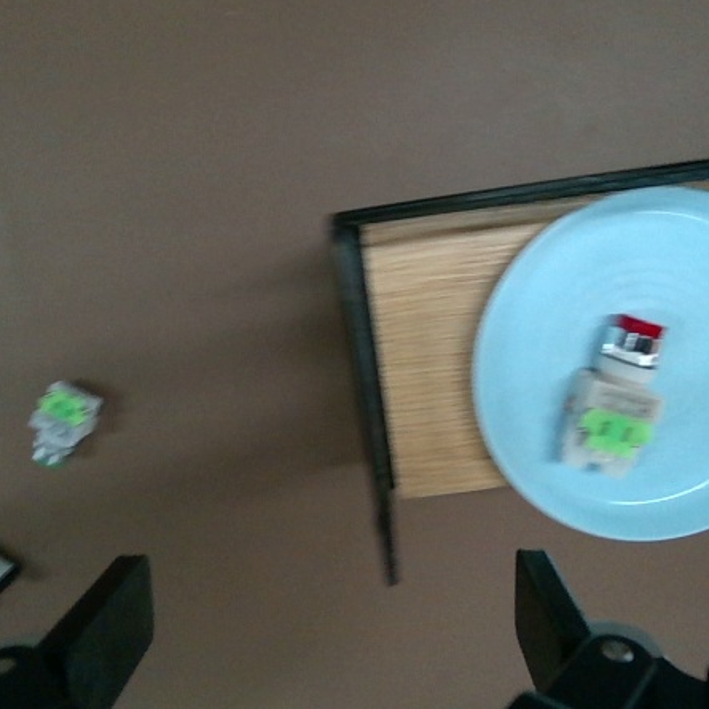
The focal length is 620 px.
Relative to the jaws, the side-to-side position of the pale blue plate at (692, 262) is 17 cm right.
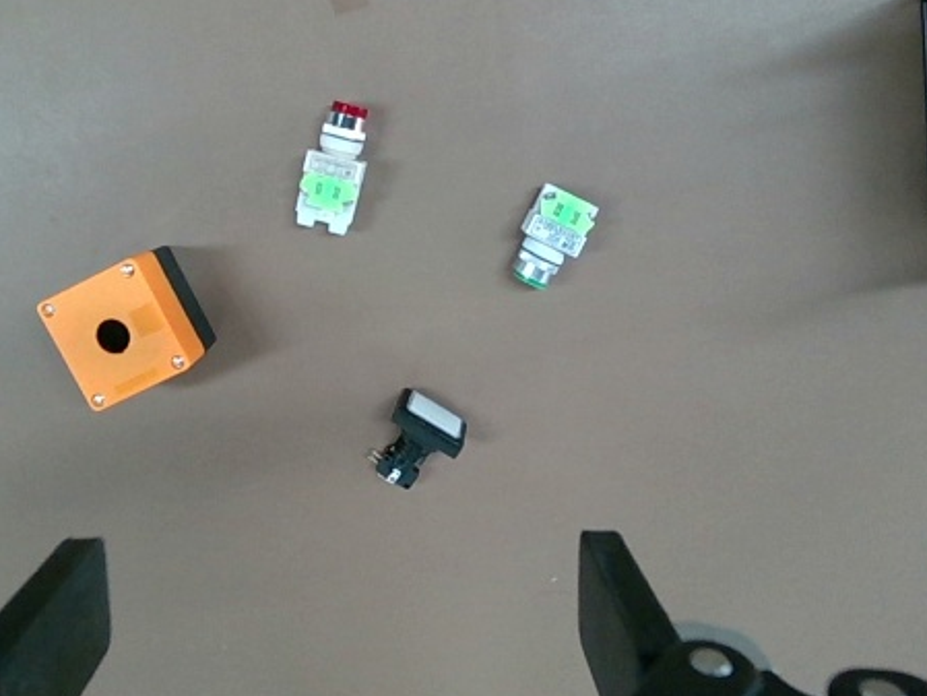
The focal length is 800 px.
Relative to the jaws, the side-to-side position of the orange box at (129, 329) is 16 cm left.
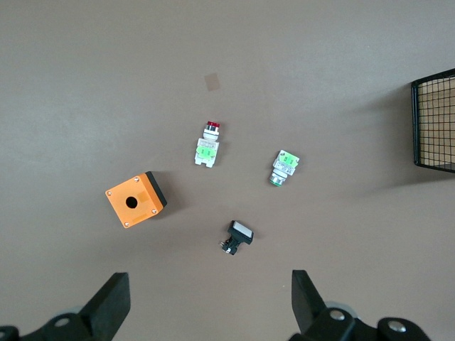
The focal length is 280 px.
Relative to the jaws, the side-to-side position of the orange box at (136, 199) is 16 cm left.
